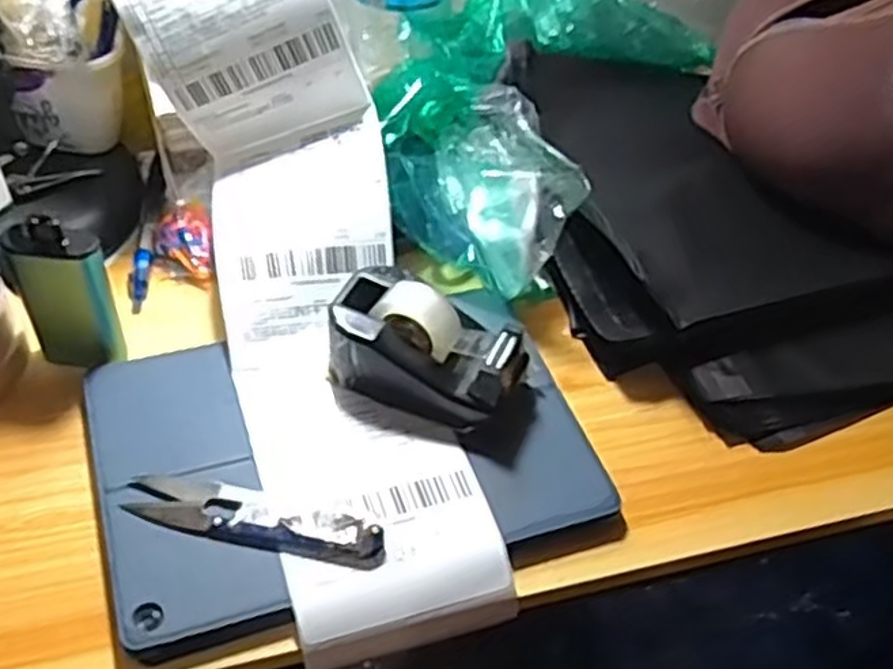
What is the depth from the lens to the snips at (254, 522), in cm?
39.3
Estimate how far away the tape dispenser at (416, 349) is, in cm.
44.1
